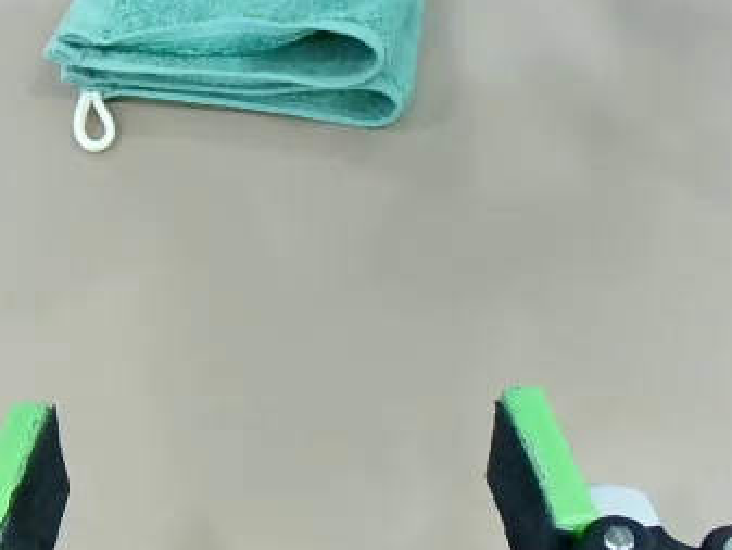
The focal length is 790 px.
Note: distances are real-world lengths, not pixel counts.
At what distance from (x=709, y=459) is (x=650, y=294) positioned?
7.8cm

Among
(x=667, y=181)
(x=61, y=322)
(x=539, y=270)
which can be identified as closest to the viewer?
(x=61, y=322)

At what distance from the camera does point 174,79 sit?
35.1 cm

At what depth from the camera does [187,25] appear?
1.139ft

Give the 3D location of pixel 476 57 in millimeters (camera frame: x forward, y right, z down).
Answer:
(396, 59, -111)

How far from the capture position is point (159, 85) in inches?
13.98

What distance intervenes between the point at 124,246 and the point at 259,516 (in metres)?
0.127

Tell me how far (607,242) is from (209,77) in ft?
0.645

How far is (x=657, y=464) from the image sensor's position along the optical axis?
29.8cm

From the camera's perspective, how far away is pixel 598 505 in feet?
0.349

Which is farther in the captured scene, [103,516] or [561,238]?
[561,238]

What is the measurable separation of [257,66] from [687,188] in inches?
8.57

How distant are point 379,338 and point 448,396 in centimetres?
3.6

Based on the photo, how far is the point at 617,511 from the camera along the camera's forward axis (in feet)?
0.341

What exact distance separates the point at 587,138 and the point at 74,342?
0.256 metres

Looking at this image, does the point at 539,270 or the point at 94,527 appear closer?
the point at 94,527

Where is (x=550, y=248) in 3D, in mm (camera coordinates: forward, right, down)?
(342, 82, -11)

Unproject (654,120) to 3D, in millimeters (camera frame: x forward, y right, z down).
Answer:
(388, 152, -77)

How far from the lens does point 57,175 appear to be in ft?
1.099

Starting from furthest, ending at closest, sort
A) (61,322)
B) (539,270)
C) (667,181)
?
(667,181), (539,270), (61,322)

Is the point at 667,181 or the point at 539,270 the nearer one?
the point at 539,270

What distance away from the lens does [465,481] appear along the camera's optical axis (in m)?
0.288

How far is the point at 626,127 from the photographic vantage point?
0.382 meters
